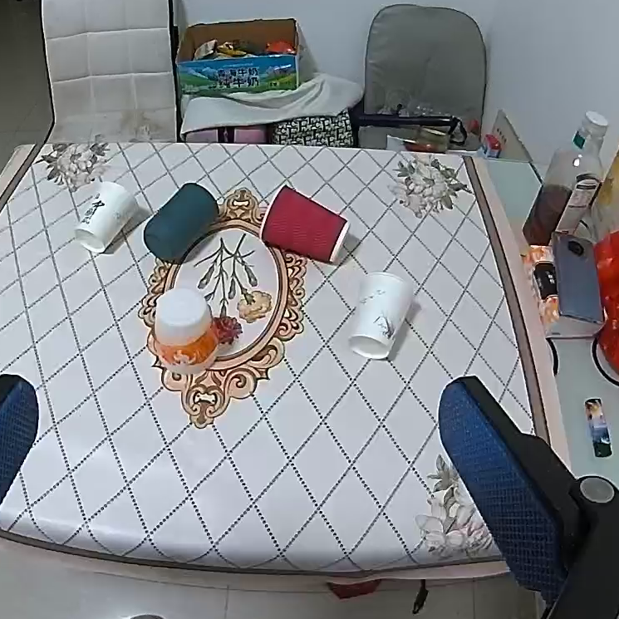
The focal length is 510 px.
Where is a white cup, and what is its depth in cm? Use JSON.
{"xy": [104, 214], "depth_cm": 75.7}
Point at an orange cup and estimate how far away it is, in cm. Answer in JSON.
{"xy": [184, 329], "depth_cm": 58.1}
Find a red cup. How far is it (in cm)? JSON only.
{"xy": [307, 223], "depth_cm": 70.5}
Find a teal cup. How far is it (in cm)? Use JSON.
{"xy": [180, 214], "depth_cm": 73.9}
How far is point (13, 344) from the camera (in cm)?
64.9
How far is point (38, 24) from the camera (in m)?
3.437
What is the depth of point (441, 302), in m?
0.698
